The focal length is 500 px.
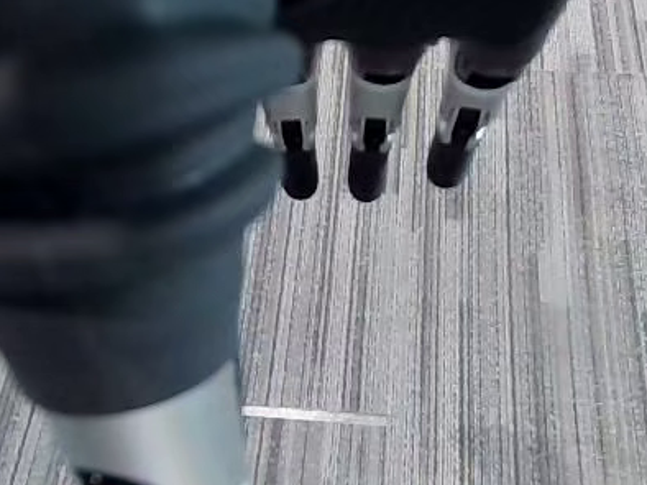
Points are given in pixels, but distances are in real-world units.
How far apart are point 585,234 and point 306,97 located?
537mm

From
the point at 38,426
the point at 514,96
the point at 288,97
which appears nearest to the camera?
the point at 288,97

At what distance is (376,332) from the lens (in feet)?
1.770

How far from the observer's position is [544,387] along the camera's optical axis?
489mm

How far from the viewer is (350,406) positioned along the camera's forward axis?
508 millimetres

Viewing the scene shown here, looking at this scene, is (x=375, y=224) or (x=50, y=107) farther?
(x=375, y=224)

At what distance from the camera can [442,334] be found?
52.9 centimetres

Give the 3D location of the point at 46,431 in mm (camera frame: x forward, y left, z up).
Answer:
(540, 288, -199)

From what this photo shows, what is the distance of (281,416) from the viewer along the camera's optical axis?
0.513m

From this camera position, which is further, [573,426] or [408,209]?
[408,209]

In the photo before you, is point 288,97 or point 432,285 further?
point 432,285

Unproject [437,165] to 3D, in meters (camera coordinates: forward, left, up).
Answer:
(0.171, -0.039, 0.027)

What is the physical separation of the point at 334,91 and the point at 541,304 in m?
0.395

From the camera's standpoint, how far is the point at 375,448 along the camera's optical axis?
486 millimetres

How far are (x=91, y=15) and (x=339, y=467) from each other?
504 mm

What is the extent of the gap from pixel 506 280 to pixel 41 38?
55.7cm

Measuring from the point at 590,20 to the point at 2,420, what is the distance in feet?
2.934

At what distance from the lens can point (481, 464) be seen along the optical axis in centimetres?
46.5

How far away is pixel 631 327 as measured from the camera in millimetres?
503

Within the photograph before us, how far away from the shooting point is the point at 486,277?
0.551 m

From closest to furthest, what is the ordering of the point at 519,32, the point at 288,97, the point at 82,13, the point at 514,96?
1. the point at 82,13
2. the point at 519,32
3. the point at 288,97
4. the point at 514,96

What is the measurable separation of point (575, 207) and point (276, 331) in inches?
14.96

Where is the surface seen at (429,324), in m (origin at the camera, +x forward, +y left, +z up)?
(0.535, -0.116, -0.090)
